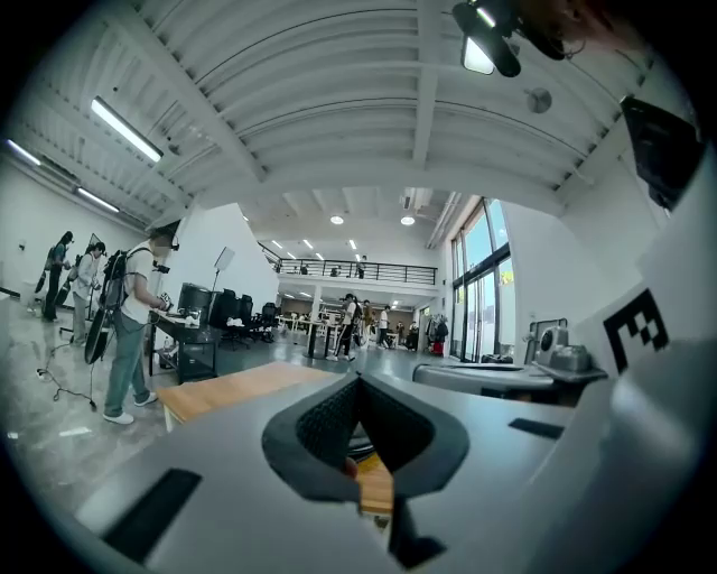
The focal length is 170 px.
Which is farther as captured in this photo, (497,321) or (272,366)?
(497,321)

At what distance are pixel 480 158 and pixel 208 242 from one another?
4.75 m

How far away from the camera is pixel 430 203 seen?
18.536 feet

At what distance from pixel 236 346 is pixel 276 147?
148.79 inches

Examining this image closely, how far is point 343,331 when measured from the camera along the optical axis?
12.402 feet

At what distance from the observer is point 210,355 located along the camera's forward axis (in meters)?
2.21

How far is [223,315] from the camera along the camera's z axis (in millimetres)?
3166

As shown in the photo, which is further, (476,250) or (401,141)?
(476,250)

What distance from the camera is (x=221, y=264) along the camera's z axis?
2.55m

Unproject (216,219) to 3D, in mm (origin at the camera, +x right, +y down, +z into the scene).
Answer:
(-3051, -1506, 2937)

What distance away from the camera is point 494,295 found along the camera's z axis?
332.7cm

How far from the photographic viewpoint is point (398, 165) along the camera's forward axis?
62.92 inches

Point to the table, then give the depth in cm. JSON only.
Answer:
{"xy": [230, 389], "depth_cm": 69.7}

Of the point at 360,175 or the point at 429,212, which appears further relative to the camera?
the point at 429,212

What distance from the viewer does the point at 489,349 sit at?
328.8 cm

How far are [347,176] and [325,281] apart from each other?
18.733 ft

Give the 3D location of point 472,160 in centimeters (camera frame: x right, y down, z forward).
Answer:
(127.4, -139.3, 137.3)

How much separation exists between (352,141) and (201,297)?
3.63 m
